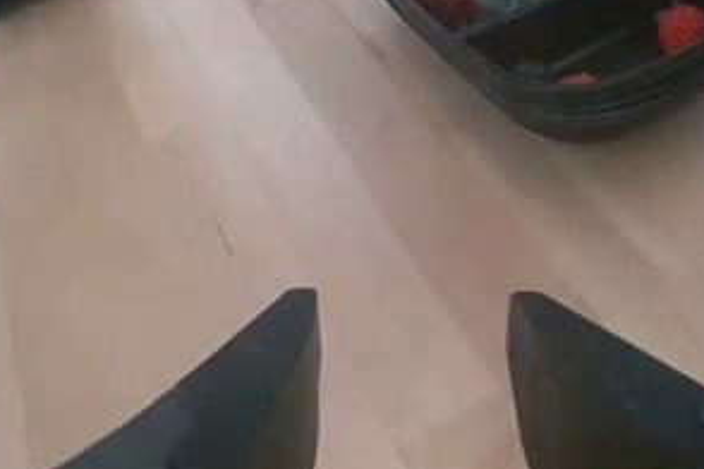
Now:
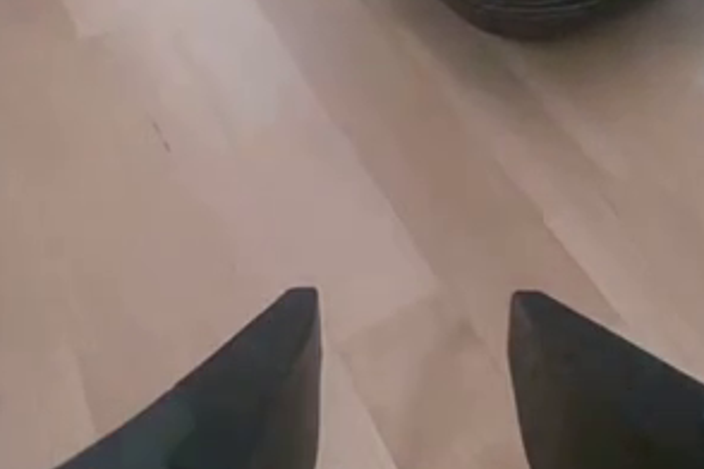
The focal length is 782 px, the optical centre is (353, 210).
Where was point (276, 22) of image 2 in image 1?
[332, 126]
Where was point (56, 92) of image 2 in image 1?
[124, 196]
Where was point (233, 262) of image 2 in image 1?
hidden
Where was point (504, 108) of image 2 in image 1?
[557, 209]
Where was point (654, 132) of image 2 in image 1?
out of view
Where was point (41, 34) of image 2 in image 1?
[110, 140]
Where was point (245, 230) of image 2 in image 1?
hidden
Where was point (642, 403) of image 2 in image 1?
on the gripper
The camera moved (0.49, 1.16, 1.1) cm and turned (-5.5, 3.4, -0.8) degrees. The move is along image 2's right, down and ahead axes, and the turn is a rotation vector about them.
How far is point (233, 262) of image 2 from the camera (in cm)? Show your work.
Same point in image 1: hidden, so can't triangulate
Depth ≈ 31.9 cm
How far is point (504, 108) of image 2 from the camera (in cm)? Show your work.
Same point in image 1: (557, 209)
Lens distortion: small
Without the rotation = (557, 209) rotated by (5.5, -3.4, 0.8) degrees = (509, 137)
Shift in y = 137 - 108 = 29 px
Pixels from centre = 137 - 210 = -73 px
Depth = (focal length × move down - pixels from centre × move ahead) / shift = (782 × 1.16 - (-73) × 1.1) / 29 = (907.12 - (-80.3)) / 29 = 987.42 / 29 = 34.0 cm
